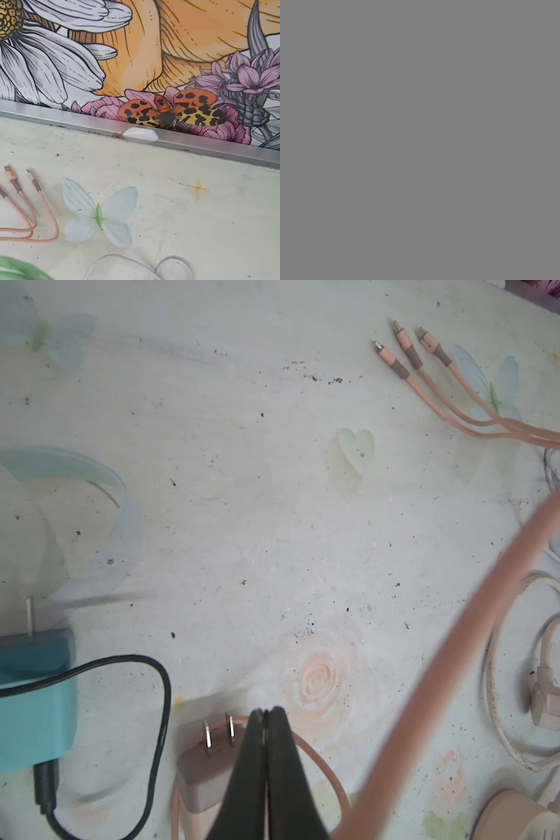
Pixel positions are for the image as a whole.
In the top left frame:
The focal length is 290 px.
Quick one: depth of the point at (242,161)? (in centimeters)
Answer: 48.1
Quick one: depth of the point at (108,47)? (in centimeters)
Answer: 36.8
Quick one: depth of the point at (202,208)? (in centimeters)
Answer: 41.0
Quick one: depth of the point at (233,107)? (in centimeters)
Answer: 44.3
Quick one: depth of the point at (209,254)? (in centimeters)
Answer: 37.9
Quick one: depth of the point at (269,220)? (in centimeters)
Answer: 42.5
